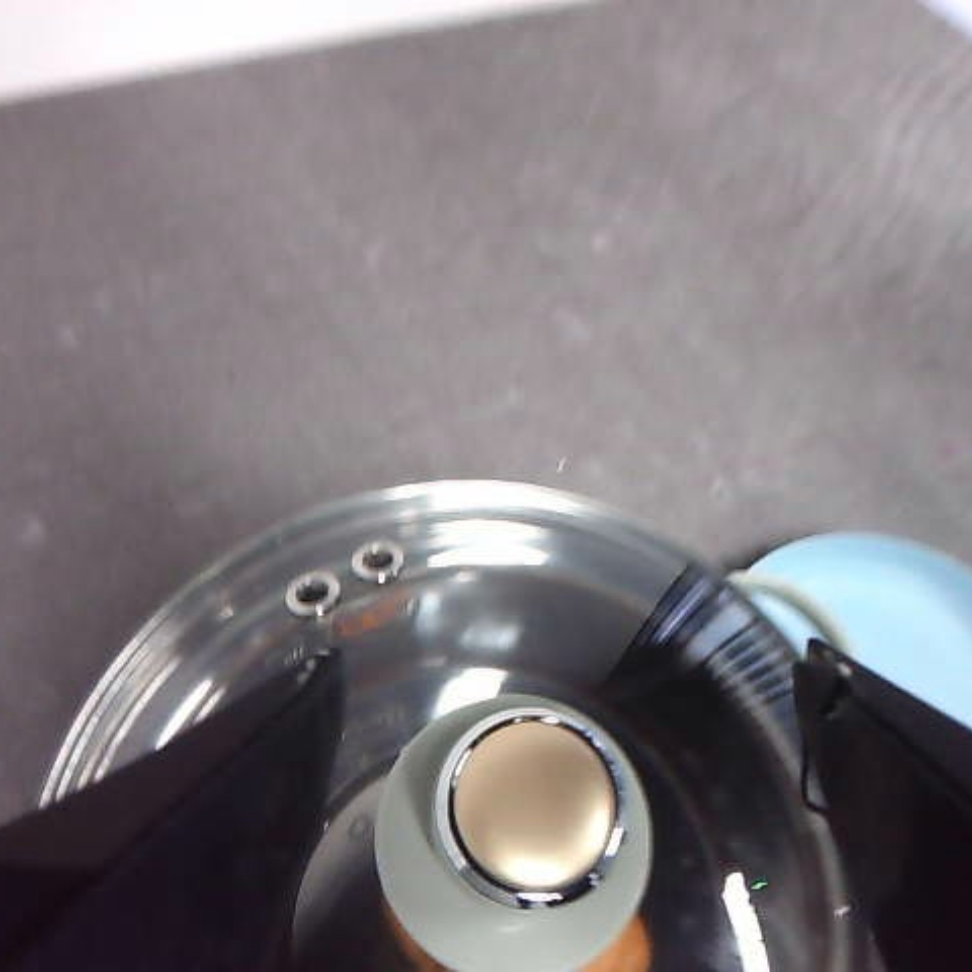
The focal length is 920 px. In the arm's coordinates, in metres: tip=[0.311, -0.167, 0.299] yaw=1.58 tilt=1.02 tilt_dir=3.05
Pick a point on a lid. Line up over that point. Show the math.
Lid: pixel (458, 588)
Spot straight below the gripper: (508, 859)
Error right in the picture: about -0.016 m
Error up in the picture: about 0.108 m
Picture right, in the arm's axes = (cos(yaw), sin(yaw)) = (cos(1.58), sin(1.58)) = (-0.009, 1.000)
Picture up, in the arm's axes = (-sin(yaw), cos(yaw)) = (-1.000, -0.009)
Move = error right * picture right + error up * picture up = -0.016 * (-0.009, 1.000) + 0.108 * (-1.000, -0.009) = (-0.108, -0.017) m
Target = tip + move = (0.311, -0.167) + (-0.108, -0.017) = (0.203, -0.184) m
Length of the move = sqrt((-0.108)^2 + (-0.017)^2) = 0.109 m
Lined up before moving (within 0.02 m)? 0.109 >= 0.02, so no
